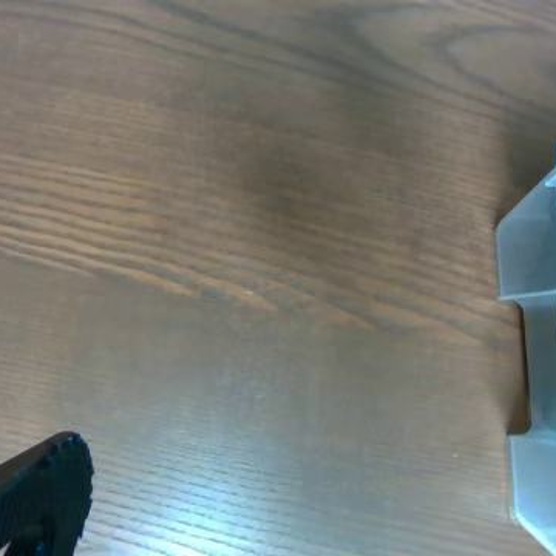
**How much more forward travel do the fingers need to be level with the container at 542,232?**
23.0 cm

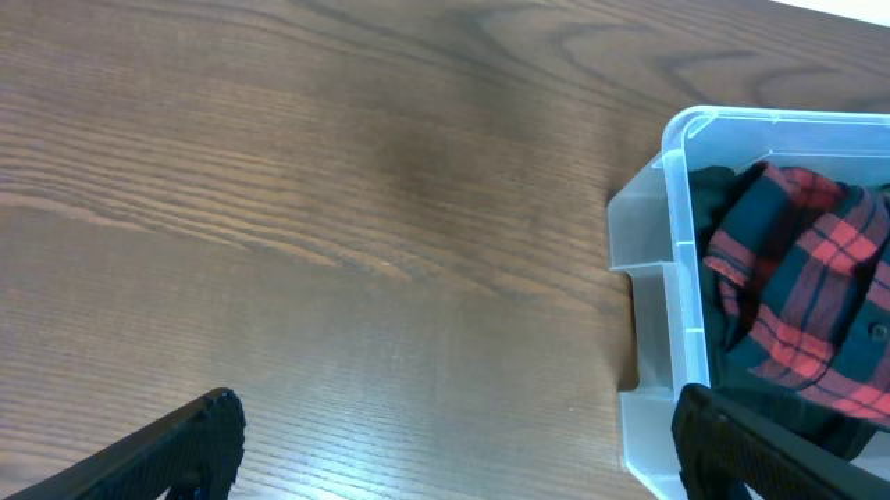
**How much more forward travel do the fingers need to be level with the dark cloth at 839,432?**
16.9 cm

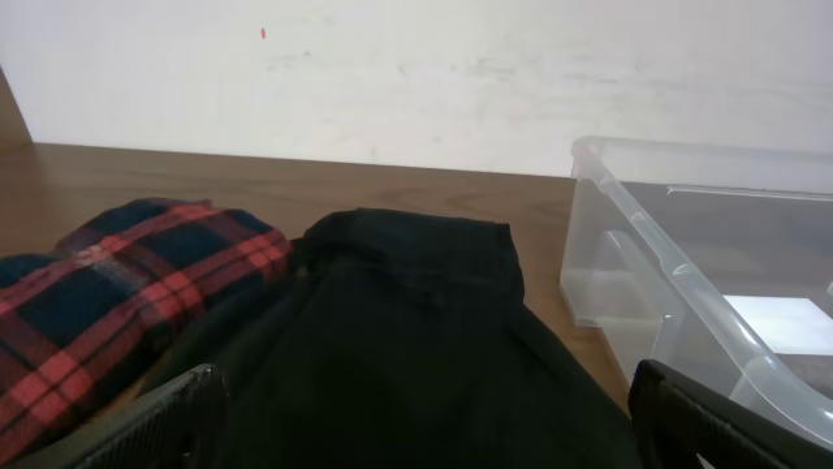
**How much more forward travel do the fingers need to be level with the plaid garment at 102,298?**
15.2 cm

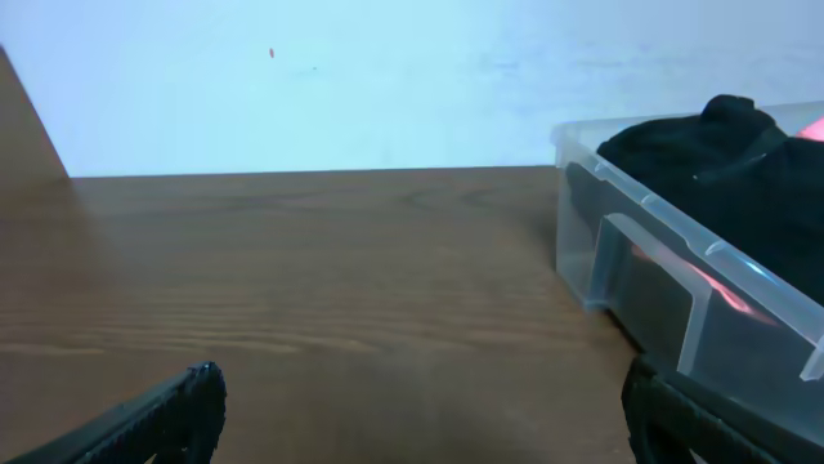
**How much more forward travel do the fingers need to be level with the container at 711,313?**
9.7 cm

